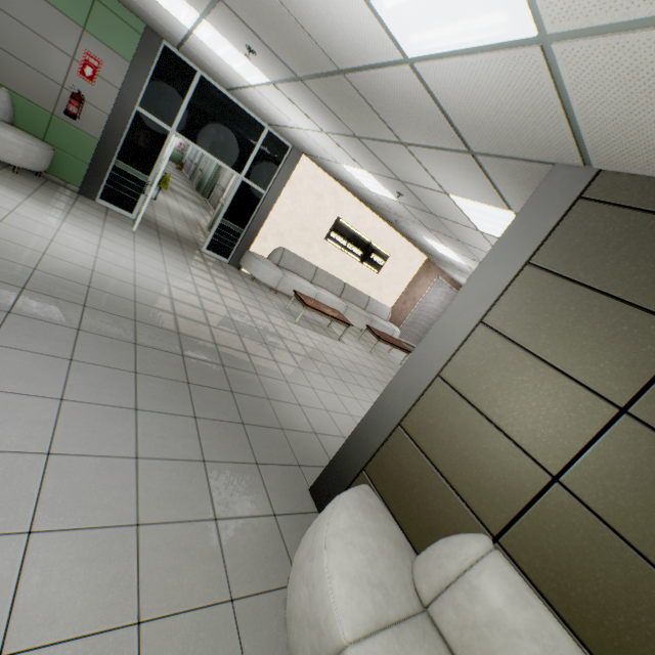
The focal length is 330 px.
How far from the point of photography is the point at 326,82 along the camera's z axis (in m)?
3.38

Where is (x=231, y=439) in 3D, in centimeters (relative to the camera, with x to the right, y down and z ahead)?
(-89, 104, 304)

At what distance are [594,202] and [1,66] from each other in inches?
332

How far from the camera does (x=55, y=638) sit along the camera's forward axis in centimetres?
140

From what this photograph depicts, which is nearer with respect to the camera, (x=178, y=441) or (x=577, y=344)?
(x=577, y=344)

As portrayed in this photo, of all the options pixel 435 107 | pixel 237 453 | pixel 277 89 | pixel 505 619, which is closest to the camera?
pixel 505 619

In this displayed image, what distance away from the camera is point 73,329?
309 cm

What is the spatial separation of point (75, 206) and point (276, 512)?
636cm

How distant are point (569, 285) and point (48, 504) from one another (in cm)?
328

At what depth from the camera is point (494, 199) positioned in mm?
3488

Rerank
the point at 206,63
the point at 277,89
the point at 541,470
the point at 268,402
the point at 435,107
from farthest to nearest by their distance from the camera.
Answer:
the point at 206,63, the point at 277,89, the point at 268,402, the point at 435,107, the point at 541,470

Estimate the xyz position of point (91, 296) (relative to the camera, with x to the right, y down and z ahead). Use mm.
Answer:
(-2686, -355, 3729)

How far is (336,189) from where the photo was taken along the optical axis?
8.87 m

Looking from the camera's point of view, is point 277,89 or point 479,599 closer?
point 479,599

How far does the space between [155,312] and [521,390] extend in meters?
4.12

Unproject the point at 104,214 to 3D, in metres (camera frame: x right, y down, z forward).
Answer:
(-4.33, -2.20, 6.38)

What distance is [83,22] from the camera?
17.9ft

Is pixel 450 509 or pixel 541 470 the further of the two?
pixel 450 509

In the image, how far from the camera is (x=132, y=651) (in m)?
1.49

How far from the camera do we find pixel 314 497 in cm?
296

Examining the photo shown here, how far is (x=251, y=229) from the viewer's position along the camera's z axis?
27.5 feet

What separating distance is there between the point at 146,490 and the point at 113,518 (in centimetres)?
26

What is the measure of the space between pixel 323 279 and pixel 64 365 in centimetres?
768
